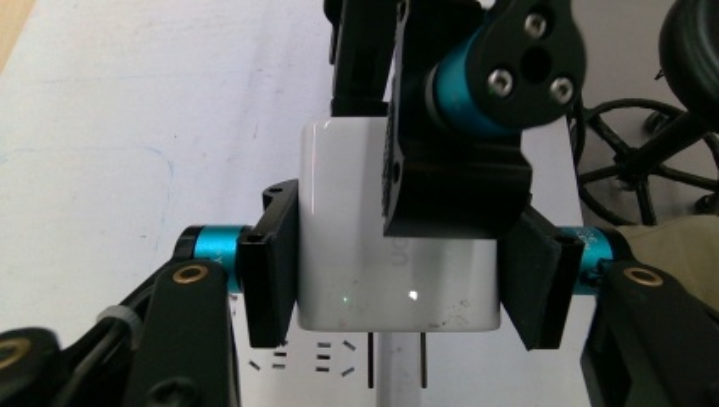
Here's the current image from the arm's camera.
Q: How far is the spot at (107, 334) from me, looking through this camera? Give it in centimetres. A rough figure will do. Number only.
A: 6
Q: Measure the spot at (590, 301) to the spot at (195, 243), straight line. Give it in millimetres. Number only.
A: 239
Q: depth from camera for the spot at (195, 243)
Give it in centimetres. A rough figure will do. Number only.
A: 8
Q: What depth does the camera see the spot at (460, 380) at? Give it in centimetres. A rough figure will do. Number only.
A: 22
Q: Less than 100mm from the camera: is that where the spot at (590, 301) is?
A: nope
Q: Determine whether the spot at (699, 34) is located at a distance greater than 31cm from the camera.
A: yep
